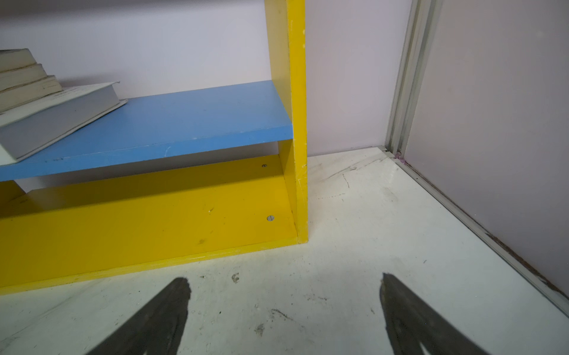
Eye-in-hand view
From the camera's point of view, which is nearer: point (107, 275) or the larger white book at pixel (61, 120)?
The larger white book at pixel (61, 120)
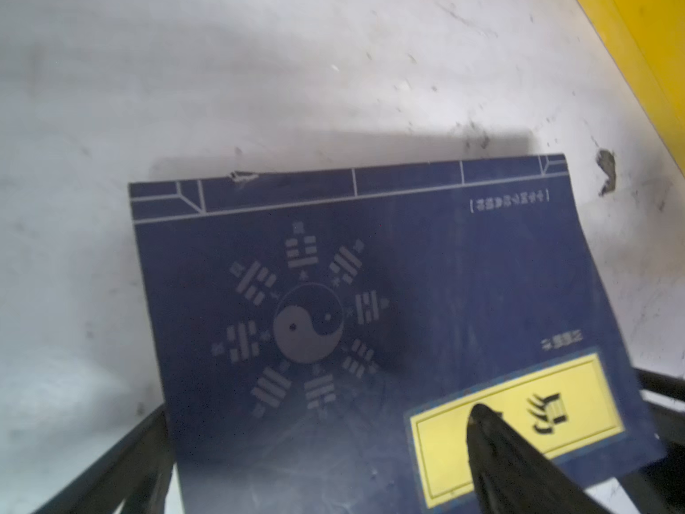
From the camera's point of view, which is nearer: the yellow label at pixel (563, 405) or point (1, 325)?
Point (1, 325)
